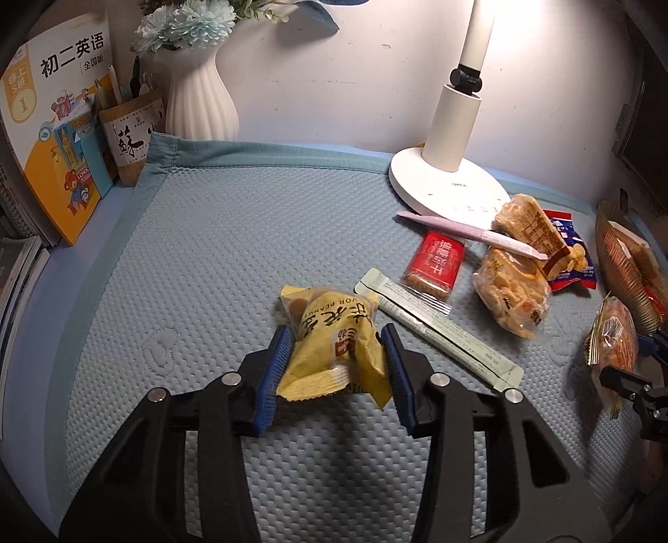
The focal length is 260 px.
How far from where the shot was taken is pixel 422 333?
15.9 cm

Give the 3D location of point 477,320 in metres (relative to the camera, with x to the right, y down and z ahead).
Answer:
(0.108, 0.040, 0.169)

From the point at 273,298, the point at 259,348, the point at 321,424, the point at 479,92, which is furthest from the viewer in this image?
the point at 479,92

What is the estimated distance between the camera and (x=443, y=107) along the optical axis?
0.716ft

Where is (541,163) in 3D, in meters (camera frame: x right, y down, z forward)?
(0.377, -0.187, 0.323)

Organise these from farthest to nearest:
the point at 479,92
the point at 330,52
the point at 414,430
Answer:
1. the point at 479,92
2. the point at 330,52
3. the point at 414,430

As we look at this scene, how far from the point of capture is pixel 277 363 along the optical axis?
0.291ft

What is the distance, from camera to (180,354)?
138 millimetres

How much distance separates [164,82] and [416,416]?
0.403 m

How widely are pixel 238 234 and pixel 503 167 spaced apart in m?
0.418

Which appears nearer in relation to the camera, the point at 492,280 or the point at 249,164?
the point at 492,280

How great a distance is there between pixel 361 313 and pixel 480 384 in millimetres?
113

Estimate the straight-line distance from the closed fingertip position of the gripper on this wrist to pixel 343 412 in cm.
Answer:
4.7

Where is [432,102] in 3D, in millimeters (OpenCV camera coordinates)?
(134, -223, 277)

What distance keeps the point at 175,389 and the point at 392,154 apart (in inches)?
14.38

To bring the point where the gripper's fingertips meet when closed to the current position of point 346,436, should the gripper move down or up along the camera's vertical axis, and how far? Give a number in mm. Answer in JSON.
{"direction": "down", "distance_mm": 58}

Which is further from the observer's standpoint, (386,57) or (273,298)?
(386,57)

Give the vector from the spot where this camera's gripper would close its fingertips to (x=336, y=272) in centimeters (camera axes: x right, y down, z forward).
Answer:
(0.2, -3.1, 5.7)

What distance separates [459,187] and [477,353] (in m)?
0.182

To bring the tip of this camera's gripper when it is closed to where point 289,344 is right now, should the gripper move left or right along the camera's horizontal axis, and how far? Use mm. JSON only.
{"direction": "left", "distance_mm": 19}

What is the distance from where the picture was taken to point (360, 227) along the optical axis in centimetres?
21.9

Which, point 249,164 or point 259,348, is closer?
point 259,348

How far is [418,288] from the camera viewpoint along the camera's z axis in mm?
178

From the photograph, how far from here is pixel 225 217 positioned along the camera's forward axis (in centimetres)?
21.3

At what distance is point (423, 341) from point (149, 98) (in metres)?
0.389

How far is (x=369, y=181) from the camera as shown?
0.861 ft

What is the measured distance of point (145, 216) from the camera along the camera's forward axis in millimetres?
207
